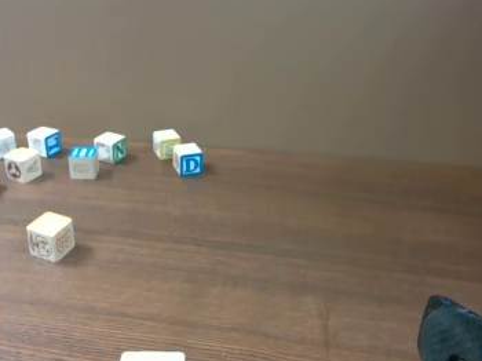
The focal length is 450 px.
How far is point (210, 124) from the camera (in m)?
0.637
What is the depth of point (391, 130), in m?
0.607
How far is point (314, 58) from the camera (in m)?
0.578
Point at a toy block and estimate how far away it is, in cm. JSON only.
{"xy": [50, 236], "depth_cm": 38.9}
